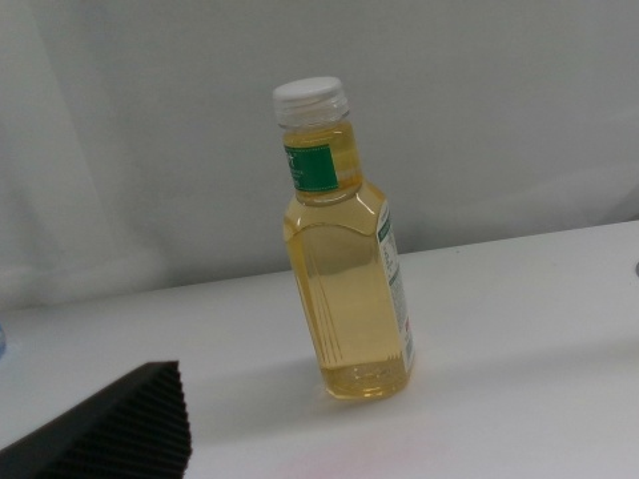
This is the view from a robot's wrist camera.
Operator: Based on this wrist cam shot, is the bottle at column 337, row 230 left of where the TCP is now?
Robot: Yes.
Operator: If we only count the gripper's forward direction, how far is the bottle at column 337, row 230 from the fingertips in millimeters?
Robot: 213
